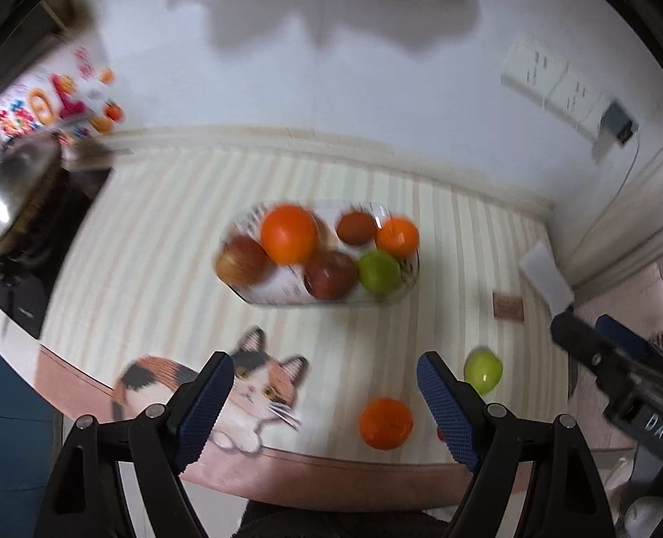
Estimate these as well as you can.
Prompt: Okay, pixel [445, 310] versus pixel [511, 197]: which one's closer to the camera? Use a full sentence.
Response: Weighing pixel [445, 310] against pixel [511, 197] for camera distance, the nearer is pixel [445, 310].

Prompt: Depth check: which is nearer the camera, pixel [242, 143] or pixel [254, 210]? Use a full sentence.
Response: Between pixel [242, 143] and pixel [254, 210], the one closer to the camera is pixel [254, 210].

Prompt: How much distance separates the camera from pixel [429, 55]? Use a full sentence.
Response: The distance from the camera to pixel [429, 55] is 27.9 cm.

Prompt: What's the length of the vector from pixel [445, 310] to pixel [242, 143]? Use a full sentence.
Response: A straight line from pixel [445, 310] to pixel [242, 143] would be 46.3 cm long.

Prompt: Camera distance of pixel [433, 227]? Use a full sentence.
Response: The depth of pixel [433, 227] is 44.4 cm.

Prompt: Is pixel [156, 219] out past 31 cm from the camera?
Response: Yes.

Prompt: Between pixel [433, 227] and pixel [429, 55], what's the distance? Use a full sentence.
Response: The actual distance between pixel [433, 227] and pixel [429, 55] is close to 28.3 cm.

Prompt: How much distance lies between pixel [511, 197] and pixel [156, 219], point to point? Use a full sentence.
Response: distance from pixel [511, 197] to pixel [156, 219] is roughly 68.7 cm

